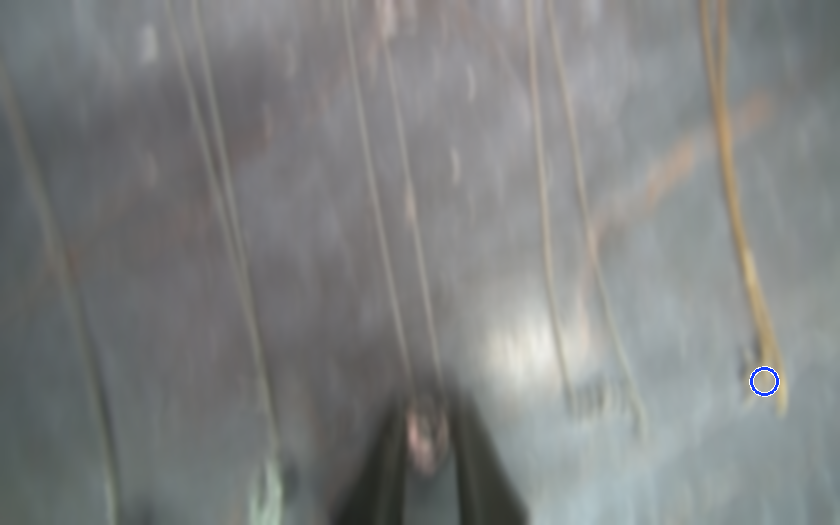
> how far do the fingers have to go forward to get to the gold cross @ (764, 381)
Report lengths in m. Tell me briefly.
Around 0.013 m forward.
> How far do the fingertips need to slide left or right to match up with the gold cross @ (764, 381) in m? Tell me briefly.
0.123 m right or so.
